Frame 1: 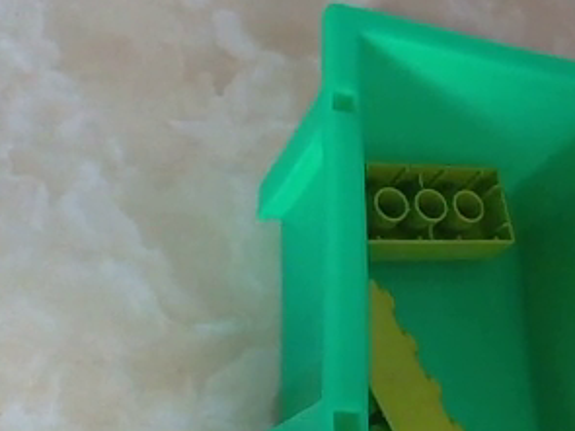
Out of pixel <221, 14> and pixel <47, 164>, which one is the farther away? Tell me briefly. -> The farther one is pixel <221, 14>.
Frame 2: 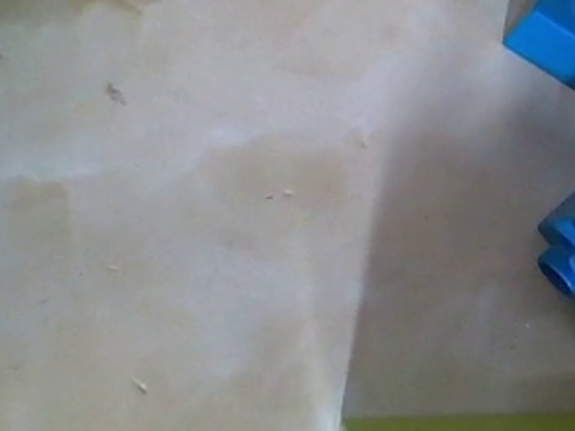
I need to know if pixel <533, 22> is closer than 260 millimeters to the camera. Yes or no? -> yes
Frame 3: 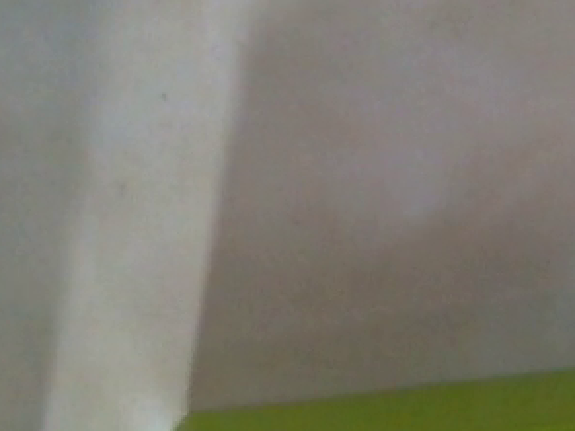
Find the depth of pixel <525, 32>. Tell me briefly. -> Roughly 89 millimeters.
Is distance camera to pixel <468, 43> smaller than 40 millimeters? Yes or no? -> no
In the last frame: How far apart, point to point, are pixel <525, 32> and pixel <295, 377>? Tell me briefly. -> That's roughly 50 millimeters.
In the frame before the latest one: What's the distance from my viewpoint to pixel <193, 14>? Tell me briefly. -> 140 millimeters or so.
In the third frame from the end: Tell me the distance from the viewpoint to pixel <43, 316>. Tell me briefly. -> The depth is 247 millimeters.
